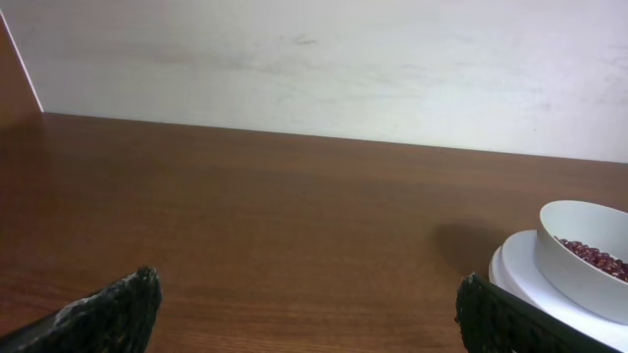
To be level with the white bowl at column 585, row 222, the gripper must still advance 0.189 m.
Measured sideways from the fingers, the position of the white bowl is 0.266 m to the right.
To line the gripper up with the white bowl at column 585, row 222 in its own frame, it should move 0.266 m to the right and 0.103 m down.
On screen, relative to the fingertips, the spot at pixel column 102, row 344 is lower.
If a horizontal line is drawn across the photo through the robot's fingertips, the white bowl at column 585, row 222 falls above it.
